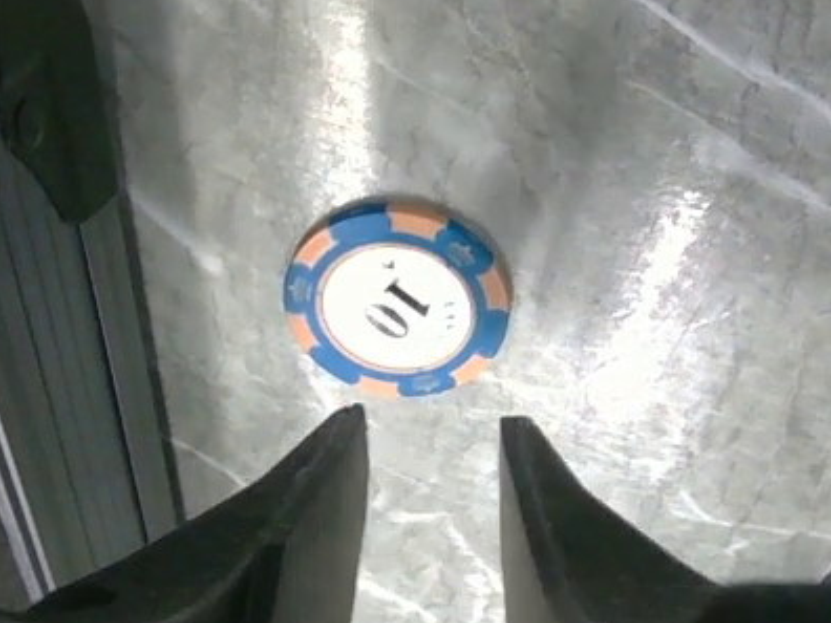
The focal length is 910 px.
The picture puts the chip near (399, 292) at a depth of 15.9 cm.
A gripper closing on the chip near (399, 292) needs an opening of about 4.0 cm.
